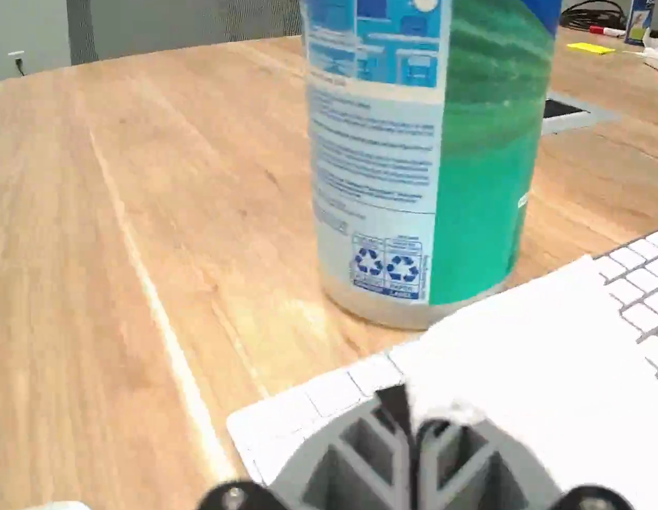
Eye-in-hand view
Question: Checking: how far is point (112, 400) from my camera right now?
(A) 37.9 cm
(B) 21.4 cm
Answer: B

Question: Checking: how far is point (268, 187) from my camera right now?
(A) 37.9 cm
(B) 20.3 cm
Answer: A

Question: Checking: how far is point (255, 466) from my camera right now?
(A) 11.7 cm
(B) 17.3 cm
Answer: B

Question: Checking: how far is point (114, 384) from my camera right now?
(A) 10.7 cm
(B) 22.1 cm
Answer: B

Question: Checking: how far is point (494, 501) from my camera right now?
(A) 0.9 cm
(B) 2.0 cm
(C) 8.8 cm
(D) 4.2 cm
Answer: C

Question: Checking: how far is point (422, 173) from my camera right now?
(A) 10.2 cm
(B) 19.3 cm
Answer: B

